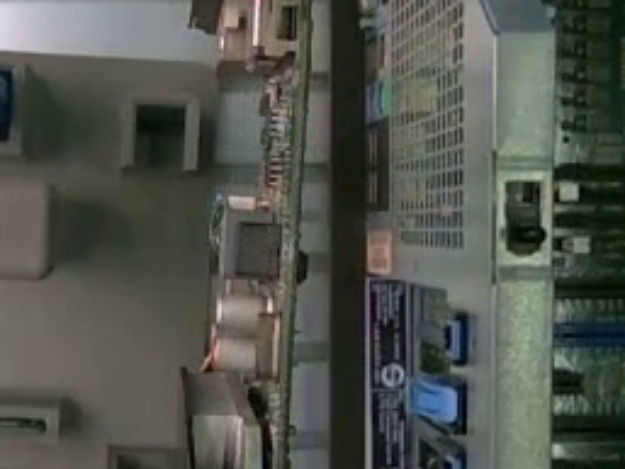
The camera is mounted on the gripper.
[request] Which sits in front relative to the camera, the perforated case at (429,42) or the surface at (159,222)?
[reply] perforated case at (429,42)
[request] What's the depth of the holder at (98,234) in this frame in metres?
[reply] 0.409
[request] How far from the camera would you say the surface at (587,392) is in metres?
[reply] 0.429
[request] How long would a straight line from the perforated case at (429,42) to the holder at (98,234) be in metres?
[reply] 0.166
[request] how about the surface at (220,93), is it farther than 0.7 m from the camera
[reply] no
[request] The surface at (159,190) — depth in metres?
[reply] 0.413
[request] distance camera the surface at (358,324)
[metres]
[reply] 0.416
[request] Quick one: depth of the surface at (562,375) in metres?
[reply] 0.425
